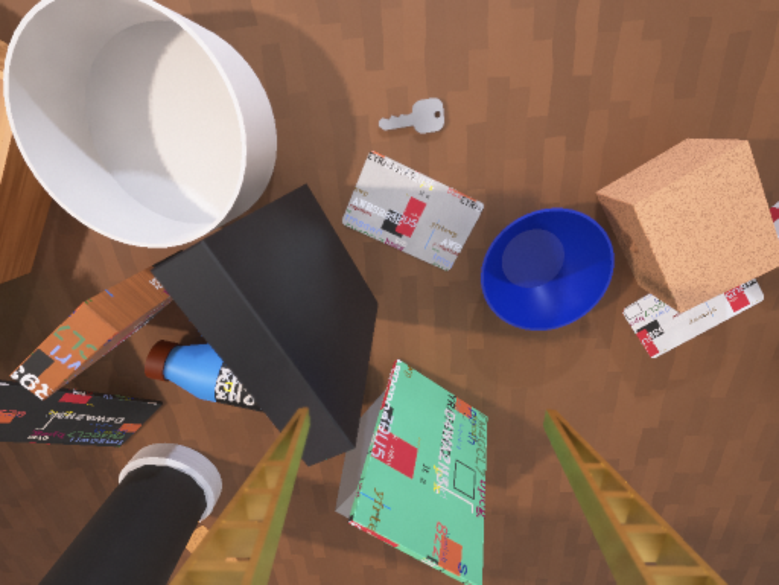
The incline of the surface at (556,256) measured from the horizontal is 2 deg.
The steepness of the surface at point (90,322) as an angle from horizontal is 1 deg.
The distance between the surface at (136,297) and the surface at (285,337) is 13.5 cm.
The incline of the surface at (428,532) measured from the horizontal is 72 deg.
